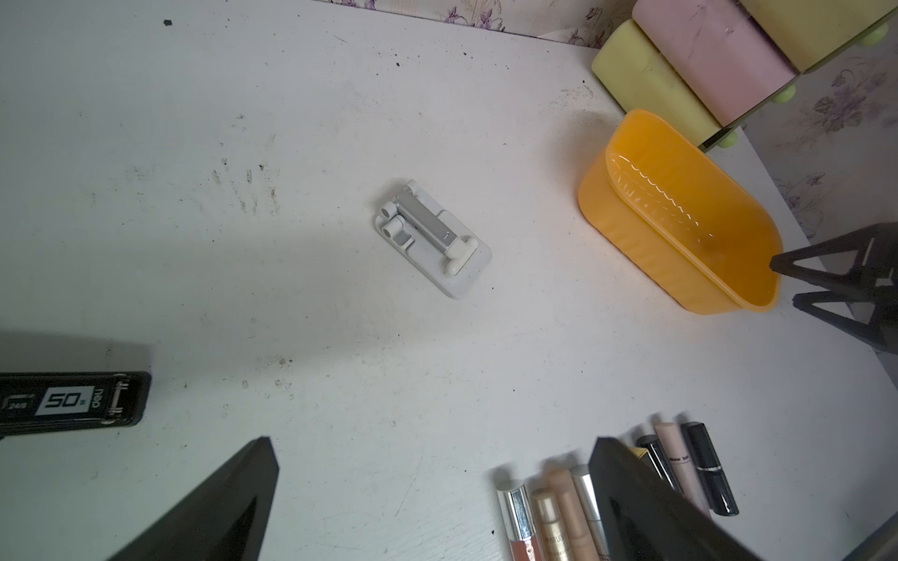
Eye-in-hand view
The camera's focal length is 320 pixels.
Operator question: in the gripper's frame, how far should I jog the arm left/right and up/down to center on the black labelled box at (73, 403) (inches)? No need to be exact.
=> Left 8 inches / down 2 inches.
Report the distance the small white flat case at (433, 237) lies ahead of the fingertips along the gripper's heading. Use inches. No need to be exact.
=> Around 8 inches.
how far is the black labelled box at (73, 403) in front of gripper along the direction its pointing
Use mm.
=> Around 64 millimeters.
